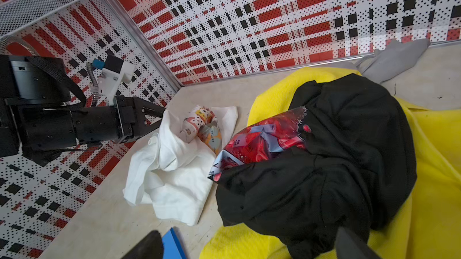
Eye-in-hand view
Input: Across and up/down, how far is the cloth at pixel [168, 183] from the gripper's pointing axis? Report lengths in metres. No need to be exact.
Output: The gripper should go 0.16 m left and 0.17 m down.
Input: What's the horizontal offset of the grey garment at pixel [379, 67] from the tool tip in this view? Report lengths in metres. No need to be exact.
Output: Just about 0.26 m right.
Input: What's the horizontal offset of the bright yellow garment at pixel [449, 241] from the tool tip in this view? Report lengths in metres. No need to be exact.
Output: Just about 0.17 m right.
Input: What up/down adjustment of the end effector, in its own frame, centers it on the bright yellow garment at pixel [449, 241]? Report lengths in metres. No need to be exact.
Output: Move the gripper 0.06 m down.
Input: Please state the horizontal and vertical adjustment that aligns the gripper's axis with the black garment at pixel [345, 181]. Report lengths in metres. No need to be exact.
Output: Move 0.09 m right and 0.04 m down.
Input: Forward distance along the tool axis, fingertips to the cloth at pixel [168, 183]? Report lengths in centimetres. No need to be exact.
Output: 24 cm from the fingertips.
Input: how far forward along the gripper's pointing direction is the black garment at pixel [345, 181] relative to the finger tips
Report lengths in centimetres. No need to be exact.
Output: About 8 cm.
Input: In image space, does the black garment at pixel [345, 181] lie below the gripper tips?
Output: No.
